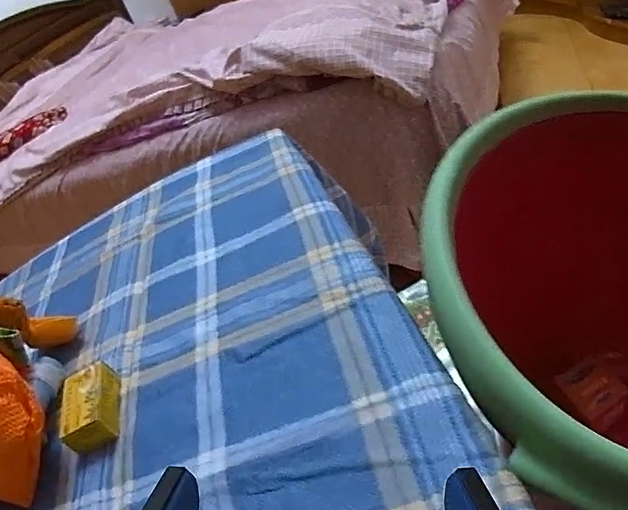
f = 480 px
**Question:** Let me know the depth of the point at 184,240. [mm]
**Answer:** 324 mm

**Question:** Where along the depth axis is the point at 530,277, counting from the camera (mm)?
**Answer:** 295 mm

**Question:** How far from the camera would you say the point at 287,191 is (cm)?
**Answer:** 32.6 cm

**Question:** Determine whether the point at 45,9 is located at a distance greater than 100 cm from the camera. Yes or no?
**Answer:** yes

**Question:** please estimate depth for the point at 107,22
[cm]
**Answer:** 261.5 cm

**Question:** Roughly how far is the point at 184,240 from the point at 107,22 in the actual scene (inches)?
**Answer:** 117.7 in

